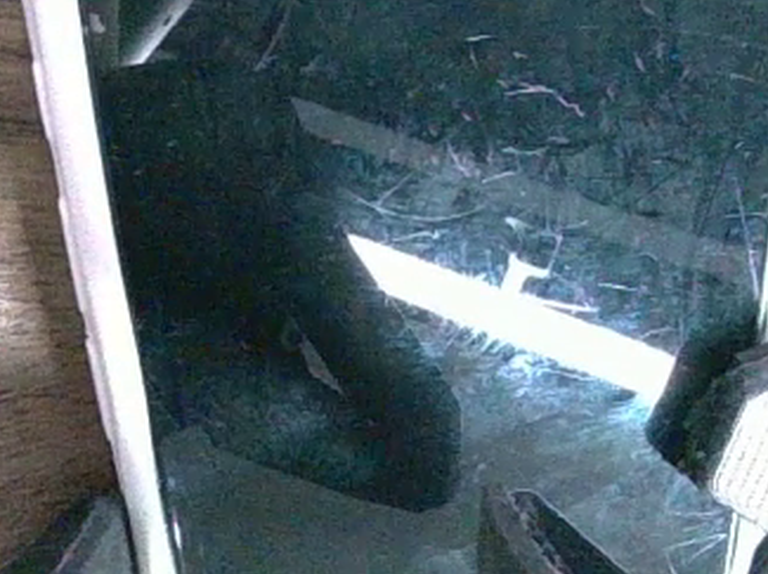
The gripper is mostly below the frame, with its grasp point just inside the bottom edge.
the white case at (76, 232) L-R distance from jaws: left 2 cm
